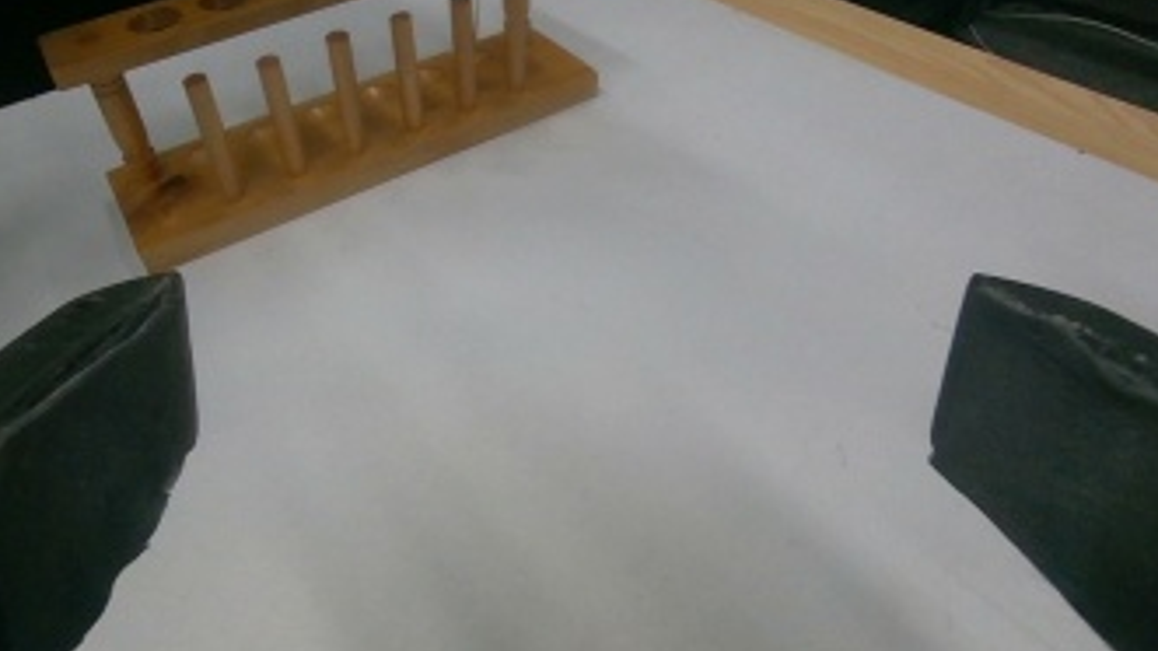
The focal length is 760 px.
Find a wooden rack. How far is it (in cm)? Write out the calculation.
Location: (260, 169)
Edges: (119, 147), (527, 21)
Size in the image = √((527 − 119)² + (147 − 21)²) = 427 px
True size ≈ 19.9 cm
Distance from the camera = focal length × true size / size in the image = 760 × 19.9 / 427 = 35.4 cm
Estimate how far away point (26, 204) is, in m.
0.367
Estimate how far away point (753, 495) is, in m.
0.238
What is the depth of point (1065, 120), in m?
0.402
